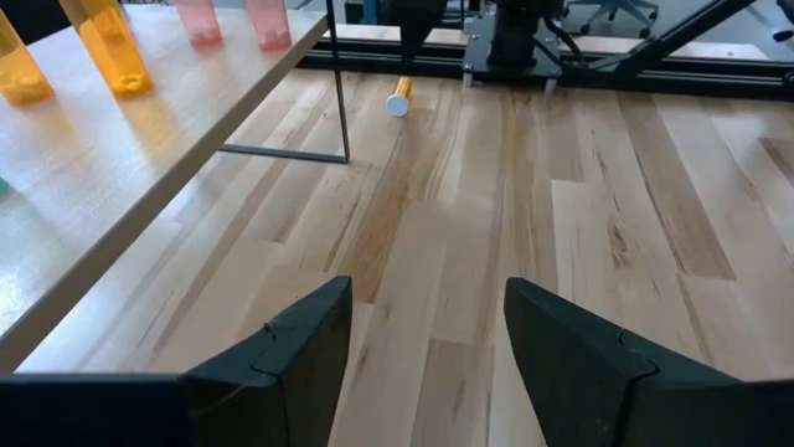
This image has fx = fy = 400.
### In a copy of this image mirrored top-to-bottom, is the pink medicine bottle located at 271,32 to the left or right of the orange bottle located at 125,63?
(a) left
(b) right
b

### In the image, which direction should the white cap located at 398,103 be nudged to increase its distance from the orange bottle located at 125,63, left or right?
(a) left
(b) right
b

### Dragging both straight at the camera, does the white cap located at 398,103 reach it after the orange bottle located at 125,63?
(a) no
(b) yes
b

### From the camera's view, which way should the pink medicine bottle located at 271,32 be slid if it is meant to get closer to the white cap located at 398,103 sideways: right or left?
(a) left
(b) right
b

